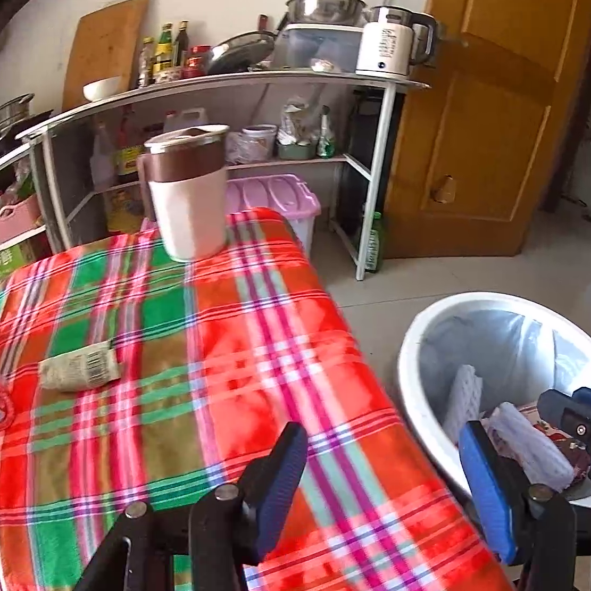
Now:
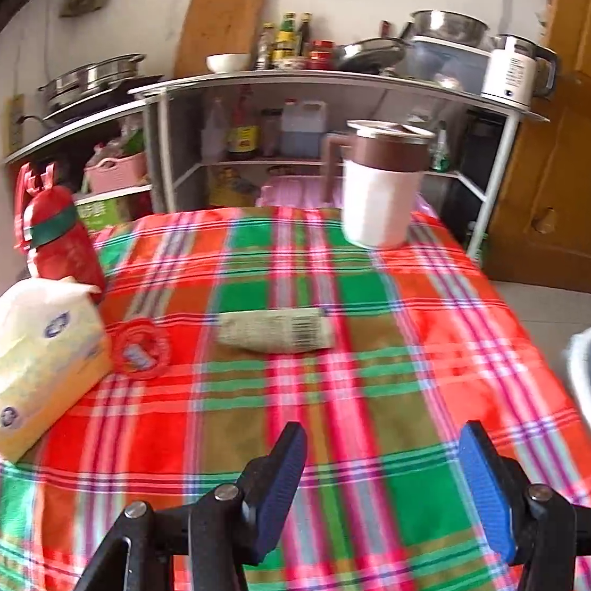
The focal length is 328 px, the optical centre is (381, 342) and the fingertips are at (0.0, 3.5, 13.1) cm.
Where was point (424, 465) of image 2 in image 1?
[187, 492]
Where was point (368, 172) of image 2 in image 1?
[164, 187]
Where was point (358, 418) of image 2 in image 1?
[133, 447]
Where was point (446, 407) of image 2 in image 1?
[213, 427]
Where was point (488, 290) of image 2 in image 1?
[305, 281]
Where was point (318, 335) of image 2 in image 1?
[106, 369]
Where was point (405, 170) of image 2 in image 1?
[198, 174]
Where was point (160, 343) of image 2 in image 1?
[3, 398]
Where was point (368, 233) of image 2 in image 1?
[179, 246]
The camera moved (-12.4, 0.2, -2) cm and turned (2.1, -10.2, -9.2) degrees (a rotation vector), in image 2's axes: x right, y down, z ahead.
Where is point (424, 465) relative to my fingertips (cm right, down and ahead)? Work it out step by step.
In image 1: (187, 492)
Lens distortion: too large to triangulate
Depth by eye: about 18.7 cm
Right of the camera: about 2.6 cm
Down from the camera: about 7.4 cm
Offset = (right, down, depth) - fingertips = (2.6, 7.4, 18.7) - (0.0, 3.5, 13.1) = (2.6, 3.9, 5.6) cm
Is that point where the fingertips would close? no
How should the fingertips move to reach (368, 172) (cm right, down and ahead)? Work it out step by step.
In image 1: (164, 187)
Lens distortion: too large to triangulate
Depth by eye: about 29.1 cm
Right of the camera: about -1.2 cm
Down from the camera: about -16.8 cm
Offset = (right, down, depth) - fingertips = (-1.2, -16.8, 29.1) - (0.0, 3.5, 13.1) = (-1.2, -20.3, 16.0) cm
Is that point where the fingertips would close? no
